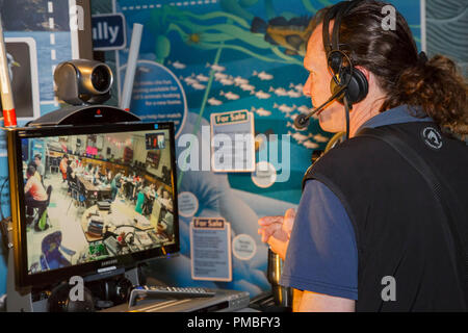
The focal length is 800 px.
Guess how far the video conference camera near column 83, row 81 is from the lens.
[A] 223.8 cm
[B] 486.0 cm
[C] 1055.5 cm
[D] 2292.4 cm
A
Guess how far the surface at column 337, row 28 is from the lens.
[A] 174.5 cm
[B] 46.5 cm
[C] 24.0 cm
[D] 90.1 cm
A
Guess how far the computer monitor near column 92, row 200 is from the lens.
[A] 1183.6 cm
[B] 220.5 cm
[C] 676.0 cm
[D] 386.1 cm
B
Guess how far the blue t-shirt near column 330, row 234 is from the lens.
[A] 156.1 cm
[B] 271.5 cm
A
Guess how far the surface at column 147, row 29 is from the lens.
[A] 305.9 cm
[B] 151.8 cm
A
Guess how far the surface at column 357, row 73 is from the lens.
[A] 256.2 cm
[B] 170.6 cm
B
